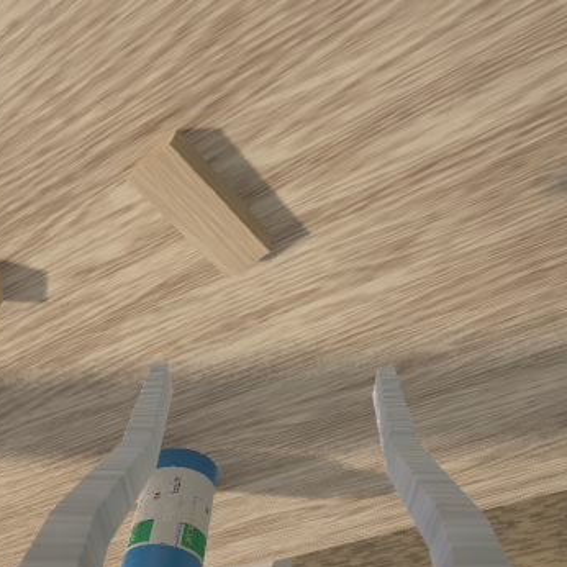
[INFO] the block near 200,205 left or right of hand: Left
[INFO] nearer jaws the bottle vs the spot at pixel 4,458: The bottle
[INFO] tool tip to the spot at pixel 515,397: 22.7 cm
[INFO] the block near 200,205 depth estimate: 23.9 cm
